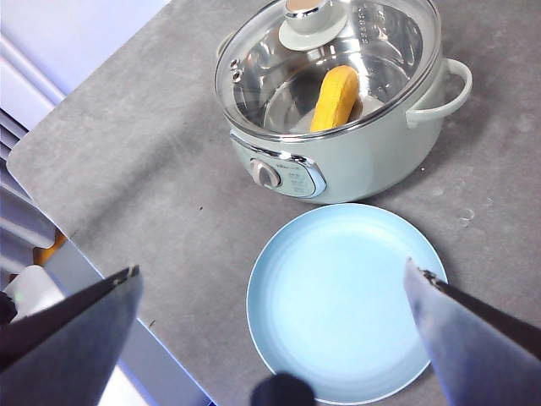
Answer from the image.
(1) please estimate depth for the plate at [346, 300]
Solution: 38.7 centimeters
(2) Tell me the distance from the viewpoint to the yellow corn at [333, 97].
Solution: 42.6 centimeters
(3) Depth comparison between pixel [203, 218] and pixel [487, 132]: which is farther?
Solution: pixel [203, 218]
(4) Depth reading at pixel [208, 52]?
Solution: 71.3 centimeters
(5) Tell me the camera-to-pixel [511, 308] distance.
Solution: 34.3 centimeters
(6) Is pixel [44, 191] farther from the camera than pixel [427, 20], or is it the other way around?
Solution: pixel [44, 191]
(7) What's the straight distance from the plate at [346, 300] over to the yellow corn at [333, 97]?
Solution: 22.0 centimeters
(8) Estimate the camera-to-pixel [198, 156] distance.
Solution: 57.8 centimeters
